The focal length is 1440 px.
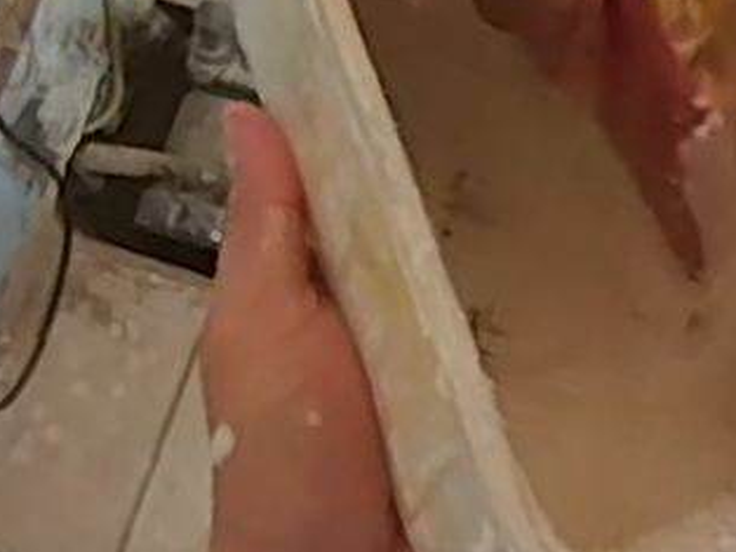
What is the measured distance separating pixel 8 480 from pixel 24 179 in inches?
11.77

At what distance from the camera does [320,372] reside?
1.097 ft

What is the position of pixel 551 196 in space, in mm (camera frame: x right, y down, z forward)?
(46, -20, 355)

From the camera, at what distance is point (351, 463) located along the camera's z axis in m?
0.333

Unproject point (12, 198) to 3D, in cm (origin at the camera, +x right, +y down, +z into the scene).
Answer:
(-36.2, -8.1, 150.4)

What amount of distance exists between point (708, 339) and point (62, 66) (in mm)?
1173

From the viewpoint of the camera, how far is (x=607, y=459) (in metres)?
0.345

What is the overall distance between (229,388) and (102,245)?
1200mm

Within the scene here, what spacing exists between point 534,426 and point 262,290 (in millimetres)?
73

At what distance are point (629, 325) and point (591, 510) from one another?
4.4 centimetres

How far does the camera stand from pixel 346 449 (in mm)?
332

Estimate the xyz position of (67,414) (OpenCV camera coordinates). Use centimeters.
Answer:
(-30.1, 13.7, 149.8)

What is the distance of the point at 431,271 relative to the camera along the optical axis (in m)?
0.227

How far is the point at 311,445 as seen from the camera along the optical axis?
0.331 meters

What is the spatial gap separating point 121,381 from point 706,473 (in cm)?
121.6

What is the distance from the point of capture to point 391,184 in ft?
0.756

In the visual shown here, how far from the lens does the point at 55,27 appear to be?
139.5 cm

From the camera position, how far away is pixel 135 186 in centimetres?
153.7
